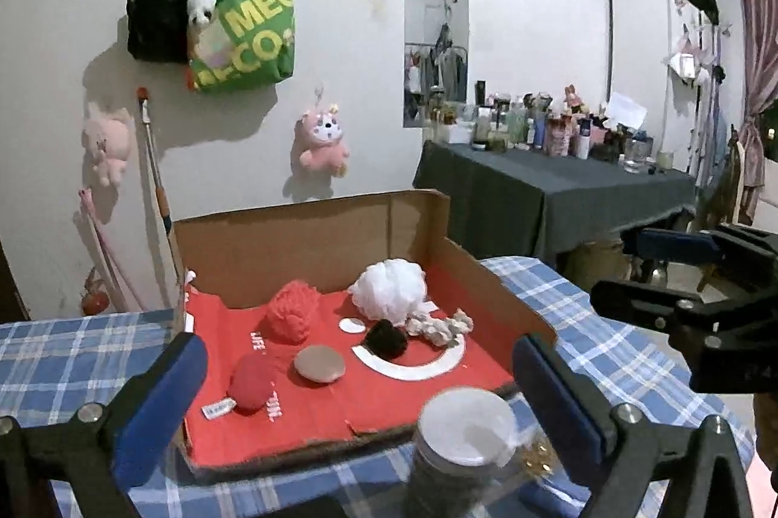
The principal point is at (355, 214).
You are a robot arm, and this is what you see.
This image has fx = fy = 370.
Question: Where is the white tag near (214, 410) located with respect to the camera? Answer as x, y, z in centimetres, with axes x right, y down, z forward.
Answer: (-13.3, 16.8, 29.6)

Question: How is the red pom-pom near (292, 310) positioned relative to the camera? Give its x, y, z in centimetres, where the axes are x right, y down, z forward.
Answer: (-7.5, 9.1, 40.8)

